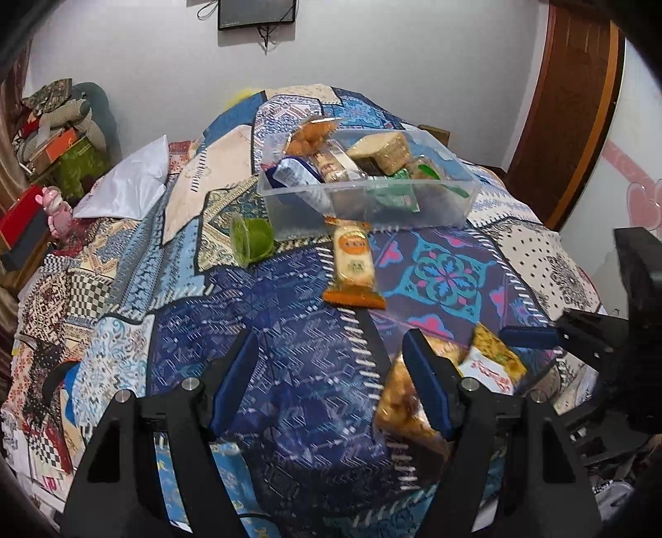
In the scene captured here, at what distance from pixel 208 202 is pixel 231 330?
224mm

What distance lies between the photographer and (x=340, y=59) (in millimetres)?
1077

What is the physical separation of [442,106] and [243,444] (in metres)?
1.93

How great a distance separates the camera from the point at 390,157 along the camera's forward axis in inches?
10.97

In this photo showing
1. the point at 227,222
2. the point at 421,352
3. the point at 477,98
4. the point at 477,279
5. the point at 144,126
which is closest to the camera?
the point at 421,352

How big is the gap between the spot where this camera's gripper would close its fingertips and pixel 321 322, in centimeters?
8.1

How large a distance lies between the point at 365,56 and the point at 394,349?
1551mm

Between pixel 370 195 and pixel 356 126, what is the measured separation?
1.349ft

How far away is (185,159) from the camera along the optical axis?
0.75 metres

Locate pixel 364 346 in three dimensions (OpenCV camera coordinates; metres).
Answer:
(0.026, 0.063, 0.195)

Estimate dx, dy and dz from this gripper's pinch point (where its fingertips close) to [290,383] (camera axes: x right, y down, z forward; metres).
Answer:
(-0.031, 0.053, 0.046)

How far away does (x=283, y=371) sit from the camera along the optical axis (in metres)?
0.18

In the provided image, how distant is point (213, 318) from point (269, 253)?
0.314 feet

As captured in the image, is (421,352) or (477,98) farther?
(477,98)

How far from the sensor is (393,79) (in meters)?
1.21

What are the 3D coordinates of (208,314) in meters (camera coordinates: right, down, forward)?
(-0.119, 0.045, 0.221)

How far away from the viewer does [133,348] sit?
0.20 m

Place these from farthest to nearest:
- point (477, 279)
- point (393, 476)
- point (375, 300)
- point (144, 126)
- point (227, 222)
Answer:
point (144, 126) → point (227, 222) → point (477, 279) → point (375, 300) → point (393, 476)

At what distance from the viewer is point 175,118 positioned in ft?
3.58

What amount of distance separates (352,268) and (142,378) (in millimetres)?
227

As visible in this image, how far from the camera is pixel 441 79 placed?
1212 mm

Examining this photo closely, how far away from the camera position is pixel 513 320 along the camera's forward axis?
20.7 centimetres

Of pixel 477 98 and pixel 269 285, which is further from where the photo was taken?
pixel 477 98

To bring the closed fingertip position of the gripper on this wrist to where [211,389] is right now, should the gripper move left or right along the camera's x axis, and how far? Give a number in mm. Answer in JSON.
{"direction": "left", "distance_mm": 39}

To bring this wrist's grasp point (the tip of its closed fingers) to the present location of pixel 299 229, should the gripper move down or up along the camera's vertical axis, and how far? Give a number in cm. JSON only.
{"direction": "up", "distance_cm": 7.7}

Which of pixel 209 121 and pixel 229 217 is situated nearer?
pixel 229 217

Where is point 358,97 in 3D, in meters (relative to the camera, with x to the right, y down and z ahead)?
(0.080, -0.524, 0.654)
